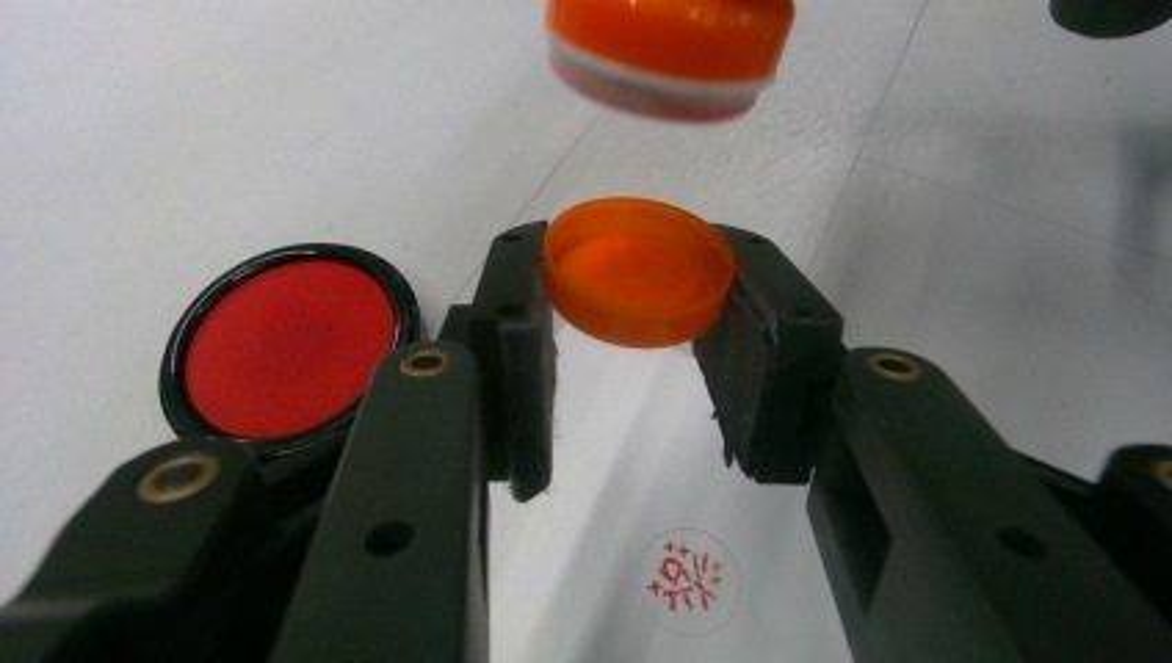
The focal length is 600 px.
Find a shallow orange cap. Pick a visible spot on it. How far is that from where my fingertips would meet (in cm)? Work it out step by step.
Where the fingertips would meet: pixel (612, 305), depth ≈ 10.8 cm
Shallow orange cap: pixel (639, 263), depth ≈ 8.2 cm
Forward = object depth − fingertip depth = 8.2 − 10.8 = -2.6 cm
Right of the fingertips ≈ 0.3 cm
Down from the fingertips ≈ -0.5 cm
Straight-line distance = √(forward² + right² + down²) = √((-2.6)² + 0.3² + (-0.5)²) = 2.7 cm
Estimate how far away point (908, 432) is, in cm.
6.4
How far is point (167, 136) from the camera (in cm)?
22.5
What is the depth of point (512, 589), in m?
0.140
